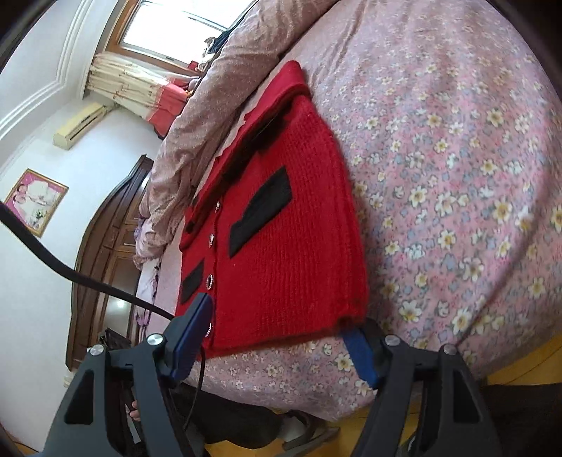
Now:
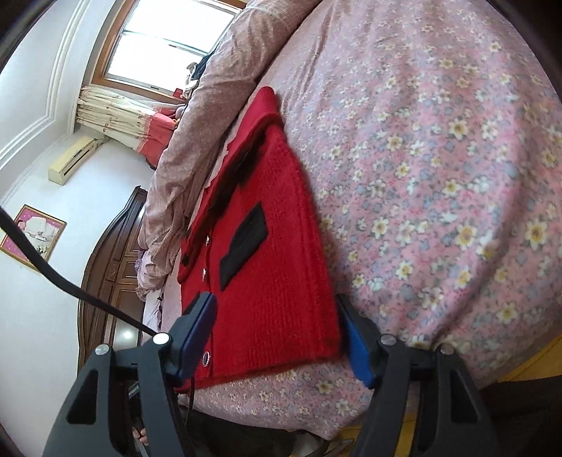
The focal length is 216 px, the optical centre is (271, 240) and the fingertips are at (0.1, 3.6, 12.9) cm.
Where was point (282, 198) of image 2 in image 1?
[311, 162]
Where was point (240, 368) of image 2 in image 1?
[247, 339]
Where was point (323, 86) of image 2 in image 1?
[358, 63]
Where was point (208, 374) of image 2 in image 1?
[207, 345]
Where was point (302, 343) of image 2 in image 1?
[326, 312]
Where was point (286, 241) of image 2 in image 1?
[315, 204]
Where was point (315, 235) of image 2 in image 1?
[351, 198]
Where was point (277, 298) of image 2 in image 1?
[299, 264]
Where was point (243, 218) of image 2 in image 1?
[262, 183]
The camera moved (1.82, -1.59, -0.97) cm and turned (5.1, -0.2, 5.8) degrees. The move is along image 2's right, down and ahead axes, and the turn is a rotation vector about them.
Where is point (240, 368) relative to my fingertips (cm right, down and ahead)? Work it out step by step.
In image 1: (247, 339)
Lens distortion: too large to triangulate
Depth ≈ 16.8 cm
Right of the camera ≈ -2.8 cm
Down from the camera ≈ 11.5 cm
Offset = (right, down, depth) - fingertips = (-2.8, 11.5, 16.8) - (0.1, 3.6, 12.9) = (-2.9, 7.9, 3.9) cm
Between the fingers? no
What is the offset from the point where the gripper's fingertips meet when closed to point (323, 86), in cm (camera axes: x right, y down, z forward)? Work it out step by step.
In image 1: (358, 63)
Lens distortion: too large to triangulate
Depth ≈ 17.9 cm
Right of the camera ≈ 5.4 cm
Down from the camera ≈ -16.1 cm
Offset = (right, down, depth) - fingertips = (5.4, -16.1, 17.9) - (0.1, 3.6, 12.9) = (5.3, -19.7, 5.0) cm
Between the fingers? no
